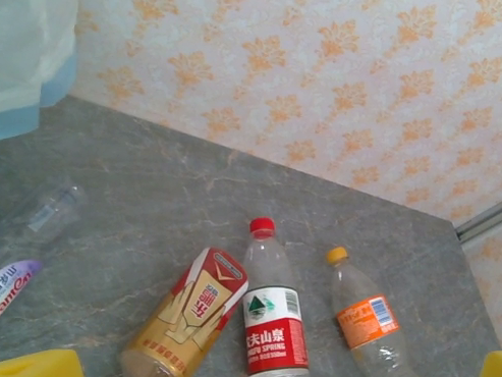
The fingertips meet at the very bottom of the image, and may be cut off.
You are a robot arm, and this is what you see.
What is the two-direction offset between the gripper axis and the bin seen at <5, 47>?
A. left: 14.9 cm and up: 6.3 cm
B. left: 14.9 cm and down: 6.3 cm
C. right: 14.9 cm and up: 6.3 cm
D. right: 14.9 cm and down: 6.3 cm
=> A
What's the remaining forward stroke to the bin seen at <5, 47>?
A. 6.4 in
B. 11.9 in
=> A
